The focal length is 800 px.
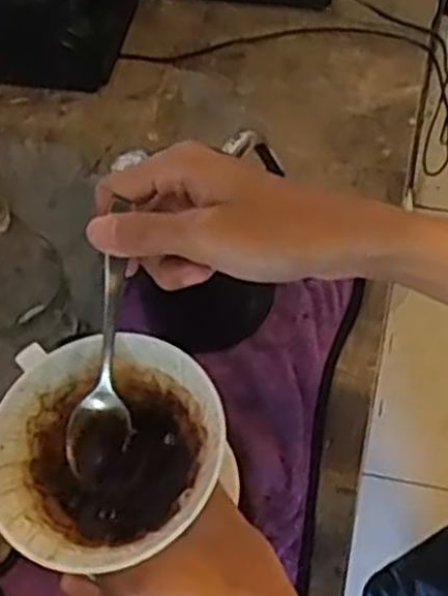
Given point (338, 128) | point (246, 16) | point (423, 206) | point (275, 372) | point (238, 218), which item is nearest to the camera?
point (238, 218)

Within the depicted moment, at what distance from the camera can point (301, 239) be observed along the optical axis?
1.168 feet

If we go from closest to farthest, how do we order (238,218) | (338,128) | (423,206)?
(238,218) < (338,128) < (423,206)

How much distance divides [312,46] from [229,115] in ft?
0.35

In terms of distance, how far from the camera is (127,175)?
372 mm

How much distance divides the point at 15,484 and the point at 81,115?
426 mm

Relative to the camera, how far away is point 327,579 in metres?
0.52

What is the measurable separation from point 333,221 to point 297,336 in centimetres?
24.3

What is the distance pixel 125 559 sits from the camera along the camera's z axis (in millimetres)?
362

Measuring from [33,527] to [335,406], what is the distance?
0.26m

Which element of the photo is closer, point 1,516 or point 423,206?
point 1,516

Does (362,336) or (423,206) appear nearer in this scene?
(362,336)

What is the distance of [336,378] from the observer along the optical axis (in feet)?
1.92

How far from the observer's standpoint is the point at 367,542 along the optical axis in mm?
1427

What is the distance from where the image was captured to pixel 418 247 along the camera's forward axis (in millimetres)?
361

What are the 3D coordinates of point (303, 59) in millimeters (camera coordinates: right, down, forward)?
(74, -222, 728)

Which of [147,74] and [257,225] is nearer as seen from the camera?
[257,225]

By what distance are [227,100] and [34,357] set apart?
37.5 centimetres

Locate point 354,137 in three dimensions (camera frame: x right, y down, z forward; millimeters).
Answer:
(113, -139, 681)

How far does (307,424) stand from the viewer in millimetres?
558

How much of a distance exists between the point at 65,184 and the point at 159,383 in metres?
0.33

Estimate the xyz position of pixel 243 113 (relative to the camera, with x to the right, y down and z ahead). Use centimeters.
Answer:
(1.8, -16.5, 70.7)

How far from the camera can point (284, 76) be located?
72.9 centimetres
